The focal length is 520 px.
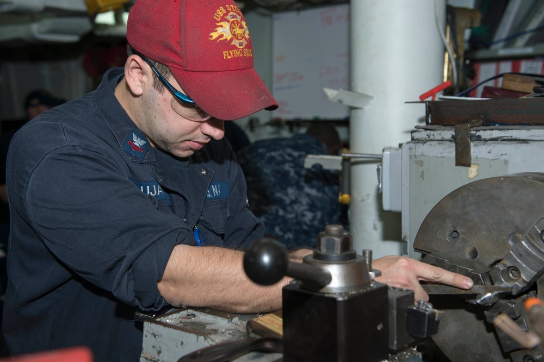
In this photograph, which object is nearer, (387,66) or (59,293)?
(59,293)

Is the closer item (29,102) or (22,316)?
(22,316)

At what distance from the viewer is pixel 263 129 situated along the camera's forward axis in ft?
13.7

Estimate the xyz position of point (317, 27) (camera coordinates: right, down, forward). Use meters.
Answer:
(0.33, -1.10, 3.70)

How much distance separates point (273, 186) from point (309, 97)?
1.26 m

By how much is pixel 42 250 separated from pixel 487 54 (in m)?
2.56

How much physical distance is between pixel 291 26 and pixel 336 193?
166 cm

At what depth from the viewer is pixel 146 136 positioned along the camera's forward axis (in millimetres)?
1205

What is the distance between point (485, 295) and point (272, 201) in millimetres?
1941

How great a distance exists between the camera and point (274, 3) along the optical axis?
360cm

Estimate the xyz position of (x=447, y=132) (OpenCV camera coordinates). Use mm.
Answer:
(396, -109, 1163)

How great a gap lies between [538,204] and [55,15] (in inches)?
142

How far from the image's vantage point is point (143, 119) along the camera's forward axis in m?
1.18

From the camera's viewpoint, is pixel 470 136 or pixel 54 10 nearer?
pixel 470 136

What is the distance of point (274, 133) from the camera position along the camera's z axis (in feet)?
13.6

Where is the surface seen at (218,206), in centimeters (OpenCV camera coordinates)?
(-14, 7, 139)

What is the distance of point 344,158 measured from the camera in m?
1.95

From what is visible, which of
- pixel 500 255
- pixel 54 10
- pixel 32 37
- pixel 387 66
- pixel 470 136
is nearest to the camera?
pixel 500 255

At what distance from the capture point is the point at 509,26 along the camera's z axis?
10.1 feet

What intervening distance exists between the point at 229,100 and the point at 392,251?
1.03 meters

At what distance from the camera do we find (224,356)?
69 centimetres

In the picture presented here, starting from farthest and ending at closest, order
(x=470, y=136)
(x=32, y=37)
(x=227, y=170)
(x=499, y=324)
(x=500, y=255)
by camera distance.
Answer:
1. (x=32, y=37)
2. (x=227, y=170)
3. (x=470, y=136)
4. (x=500, y=255)
5. (x=499, y=324)

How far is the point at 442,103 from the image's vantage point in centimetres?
124
